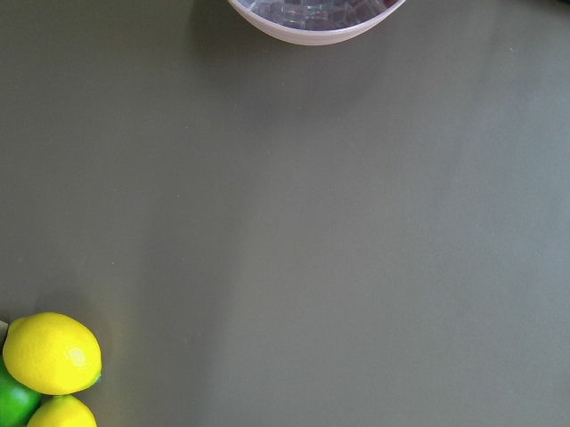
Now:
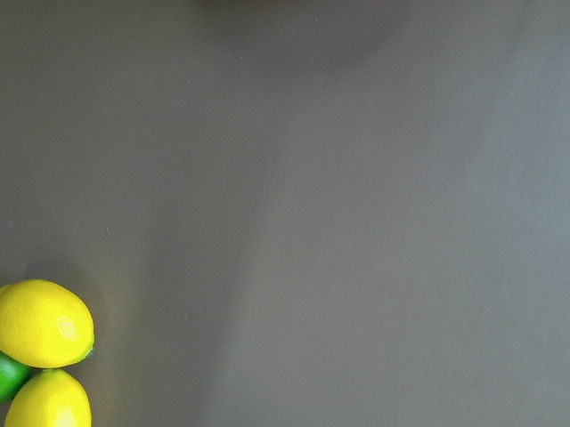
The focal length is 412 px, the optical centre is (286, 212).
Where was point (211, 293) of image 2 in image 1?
[210, 320]
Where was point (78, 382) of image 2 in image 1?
[87, 407]
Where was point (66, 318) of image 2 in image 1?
[77, 348]
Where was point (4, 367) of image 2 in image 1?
[19, 395]
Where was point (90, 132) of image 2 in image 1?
[96, 174]
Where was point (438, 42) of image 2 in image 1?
[412, 92]
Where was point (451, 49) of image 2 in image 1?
[423, 99]
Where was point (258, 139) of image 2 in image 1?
[252, 179]
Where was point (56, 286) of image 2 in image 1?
[66, 318]
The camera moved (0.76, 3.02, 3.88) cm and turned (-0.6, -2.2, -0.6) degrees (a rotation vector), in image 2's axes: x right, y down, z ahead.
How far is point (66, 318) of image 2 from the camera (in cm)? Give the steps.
In image 1: (77, 348)
Lens distortion: small
Corrected for the turn = (77, 348) rotated by (0.6, 2.2, 0.6) degrees = (96, 339)
Disparity in x = 96 - 66 = 30 px
Pixels from centre = 96 - 286 = -190 px
Depth = (focal length · move right - pixels from centre · move ahead) / disparity = (412 · 0.76 - (-190) · 3.88) / 30 = (313.12 - (-737.2)) / 30 = 1050.32 / 30 = 35.0 cm
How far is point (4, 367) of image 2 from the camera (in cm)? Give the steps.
In image 1: (19, 395)
Lens distortion: small
Corrected for the turn = (19, 395) rotated by (0.6, 2.2, 0.6) degrees = (40, 383)
Disparity in x = 40 - 4 = 36 px
Pixels from centre = 40 - 286 = -246 px
Depth = (focal length · move right - pixels from centre · move ahead) / disparity = (412 · 0.76 - (-246) · 3.88) / 36 = (313.12 - (-954.48)) / 36 = 1267.6 / 36 = 35.2 cm
